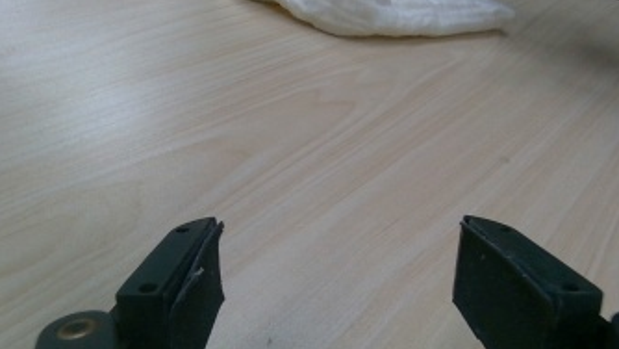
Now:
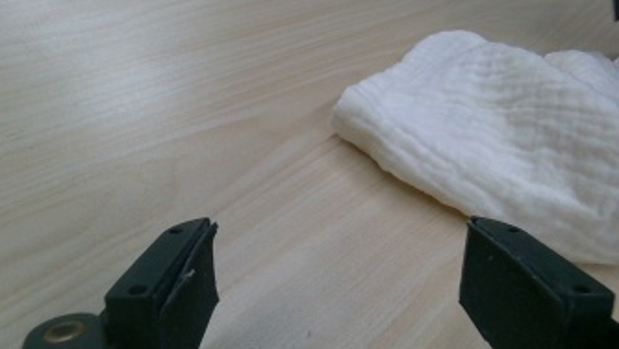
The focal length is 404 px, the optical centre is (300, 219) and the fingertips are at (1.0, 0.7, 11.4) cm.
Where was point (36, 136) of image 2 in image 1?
[1, 165]
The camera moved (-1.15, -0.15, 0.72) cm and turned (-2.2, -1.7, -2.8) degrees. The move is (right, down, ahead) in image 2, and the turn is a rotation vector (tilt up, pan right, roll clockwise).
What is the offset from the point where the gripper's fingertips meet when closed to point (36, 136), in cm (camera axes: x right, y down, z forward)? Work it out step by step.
Match in image 1: (1, 165)
Lens distortion: small
Without the rotation = (1, 165) rotated by (2.2, 1.7, 2.8) degrees = (21, 136)
Disparity in x = 21 - 36 = -15 px
Pixels from centre = 21 - 300 = -279 px
Depth = (focal length · move right - pixels from centre · move ahead) / disparity = (404 · (-1.15) - (-279) · 0.72) / (-15) = (-464.6 - (-200.88)) / (-15) = -263.72 / (-15) = 17.6 cm
Right of the camera ≈ -11.7 cm
Down from the camera ≈ -3.7 cm
Offset = (right, down, depth) - fingertips = (-11.7, -3.7, 17.6) - (1.0, 0.7, 11.4) = (-12.7, -4.4, 6.2) cm
Would closing now pinch that exact spot? no
